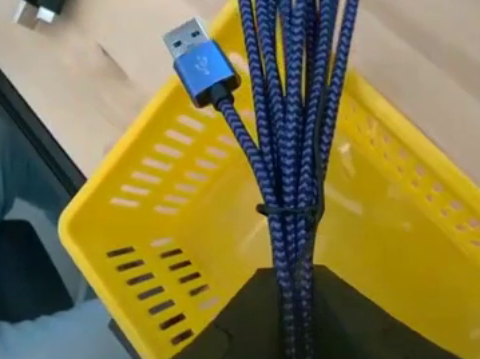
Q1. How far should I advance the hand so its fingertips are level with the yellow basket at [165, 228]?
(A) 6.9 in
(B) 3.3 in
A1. B

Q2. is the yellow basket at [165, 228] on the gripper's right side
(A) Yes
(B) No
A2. B

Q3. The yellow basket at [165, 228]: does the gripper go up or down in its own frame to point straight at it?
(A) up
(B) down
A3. B

